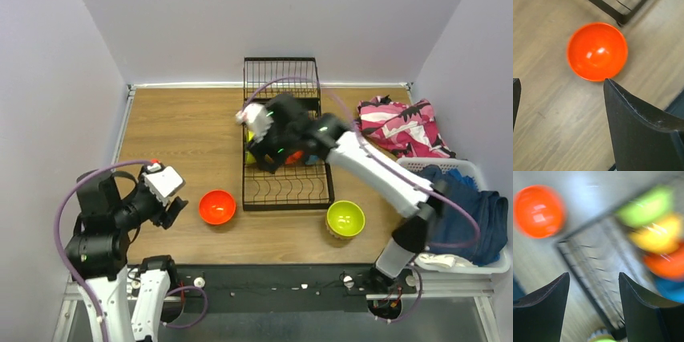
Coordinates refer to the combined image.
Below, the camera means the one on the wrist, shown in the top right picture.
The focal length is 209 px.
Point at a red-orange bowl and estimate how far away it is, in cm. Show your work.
Location: (598, 51)
Edges: (566, 52), (627, 52)
Size in the image = 627 - 566 = 61 px
Real size: about 11.6 cm
Distance = focal length * real size / size in the image = 209 * 11.6 / 61 = 39.7 cm
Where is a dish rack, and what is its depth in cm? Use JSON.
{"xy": [616, 17], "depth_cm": 42.1}
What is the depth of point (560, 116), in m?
0.433
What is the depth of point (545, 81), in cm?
45.9
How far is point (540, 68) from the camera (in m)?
0.469
